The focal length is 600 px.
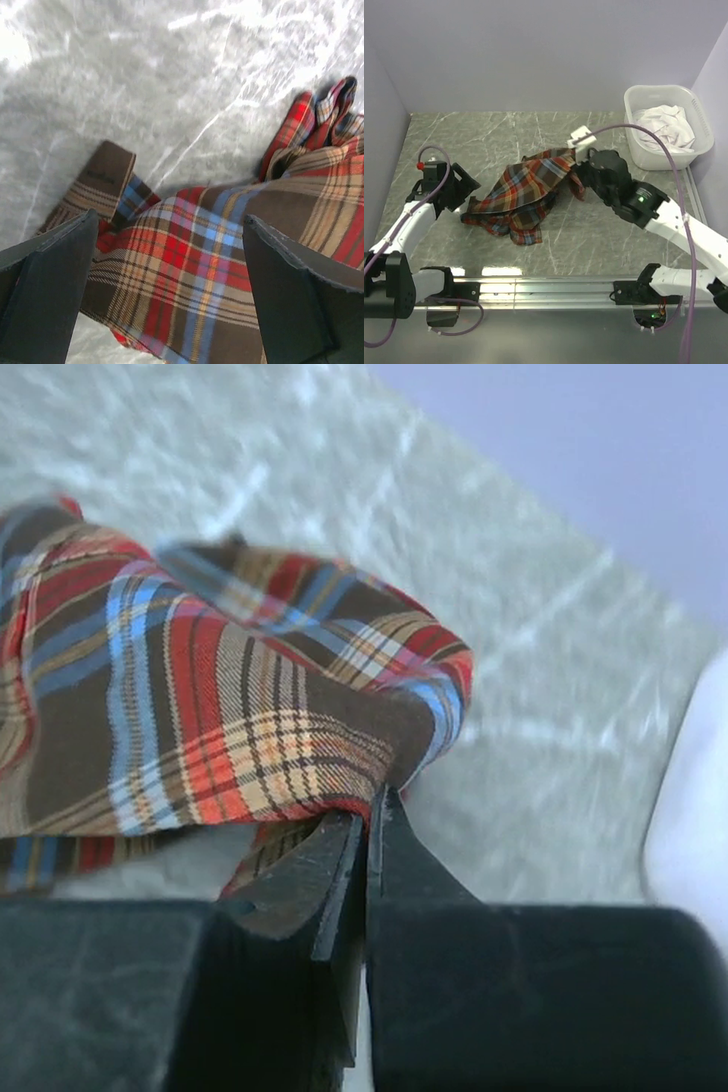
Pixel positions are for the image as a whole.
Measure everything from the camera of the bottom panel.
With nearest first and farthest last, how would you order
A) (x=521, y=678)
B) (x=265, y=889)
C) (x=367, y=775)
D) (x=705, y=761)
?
(x=265, y=889)
(x=367, y=775)
(x=705, y=761)
(x=521, y=678)

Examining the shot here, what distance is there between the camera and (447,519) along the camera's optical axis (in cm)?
55.8

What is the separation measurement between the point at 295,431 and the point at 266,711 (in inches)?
18.63

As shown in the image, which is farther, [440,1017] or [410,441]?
[410,441]

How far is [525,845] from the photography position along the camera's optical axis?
0.479 m

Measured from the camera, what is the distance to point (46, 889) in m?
0.376

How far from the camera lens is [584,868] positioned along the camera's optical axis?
19.18 inches

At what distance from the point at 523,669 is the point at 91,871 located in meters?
0.376

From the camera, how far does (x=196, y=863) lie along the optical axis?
0.408 meters

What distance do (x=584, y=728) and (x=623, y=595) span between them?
16.3 centimetres

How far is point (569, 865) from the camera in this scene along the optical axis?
485 millimetres

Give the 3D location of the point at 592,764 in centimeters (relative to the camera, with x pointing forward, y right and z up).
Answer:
(52.0, 20.3, -3.2)

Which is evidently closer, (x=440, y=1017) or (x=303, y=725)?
(x=440, y=1017)

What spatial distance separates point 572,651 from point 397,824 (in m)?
0.487

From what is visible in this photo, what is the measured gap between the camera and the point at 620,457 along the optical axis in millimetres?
525

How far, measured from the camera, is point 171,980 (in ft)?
0.105

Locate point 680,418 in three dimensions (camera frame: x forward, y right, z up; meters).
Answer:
(0.473, 0.260, 0.254)

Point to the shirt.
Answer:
(184, 683)
